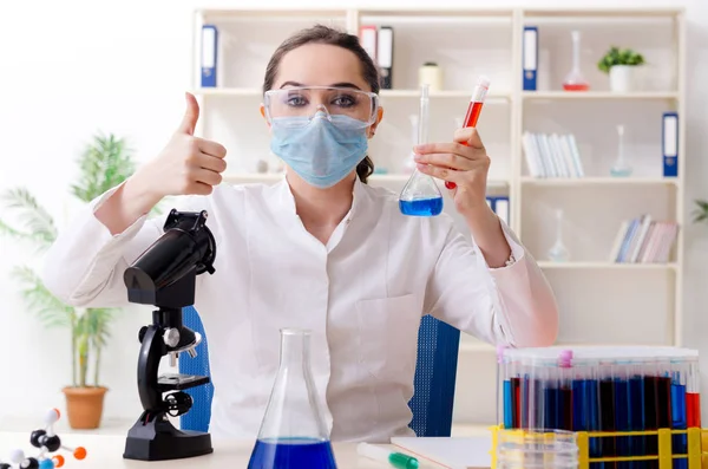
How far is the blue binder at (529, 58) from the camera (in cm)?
459.0
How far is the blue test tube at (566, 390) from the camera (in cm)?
106.9
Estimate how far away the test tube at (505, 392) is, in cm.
108.3
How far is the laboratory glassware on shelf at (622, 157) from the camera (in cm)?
465.2
